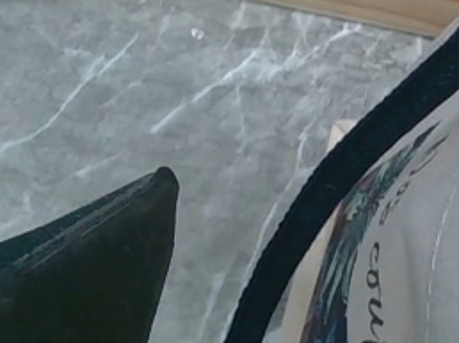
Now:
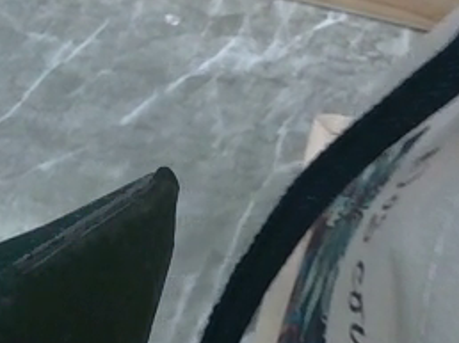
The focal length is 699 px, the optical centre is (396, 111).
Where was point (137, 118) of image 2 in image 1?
[166, 126]
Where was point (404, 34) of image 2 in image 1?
[417, 42]
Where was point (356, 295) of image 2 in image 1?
[373, 273]
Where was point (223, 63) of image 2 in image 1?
[245, 73]
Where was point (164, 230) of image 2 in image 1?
on the gripper
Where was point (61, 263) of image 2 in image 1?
on the gripper
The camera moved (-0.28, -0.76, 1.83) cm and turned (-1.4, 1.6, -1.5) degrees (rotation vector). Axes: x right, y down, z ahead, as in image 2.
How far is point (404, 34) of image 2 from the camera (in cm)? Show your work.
Same point in image 1: (417, 42)
Lens distortion: small
Without the rotation = (417, 42) rotated by (1.4, -1.6, 1.5) degrees = (400, 25)
Disparity in y = 25 - 34 = -9 px, too small to triangulate
Estimated depth ≈ 45.9 cm
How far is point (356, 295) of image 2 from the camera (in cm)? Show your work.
Same point in image 1: (373, 273)
Lens distortion: small
Without the rotation = (373, 273) rotated by (1.4, -1.6, 1.5) degrees = (350, 254)
Disparity in y = 254 - 295 = -41 px
Pixels from centre = 254 - 111 = 143 px
Depth = (focal length · move down - pixels from centre · move ahead) / disparity = (699 · (-0.76) - 143 · 1.83) / (-41) = (-531.24 - 261.69) / (-41) = -792.93 / (-41) = 19.3 cm
